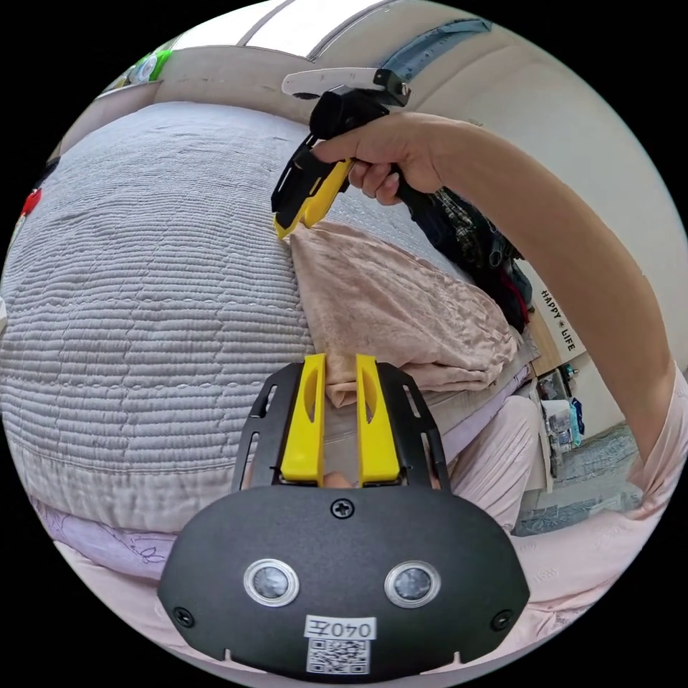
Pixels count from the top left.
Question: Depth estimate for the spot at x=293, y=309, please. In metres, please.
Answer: ~0.23 m

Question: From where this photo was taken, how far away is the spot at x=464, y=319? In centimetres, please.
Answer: ~49 cm

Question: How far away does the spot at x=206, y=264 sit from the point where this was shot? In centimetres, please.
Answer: ~19 cm

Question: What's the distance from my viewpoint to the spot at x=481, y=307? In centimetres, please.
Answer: ~63 cm

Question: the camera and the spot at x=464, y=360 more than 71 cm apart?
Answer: No

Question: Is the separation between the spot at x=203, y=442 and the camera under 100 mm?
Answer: No

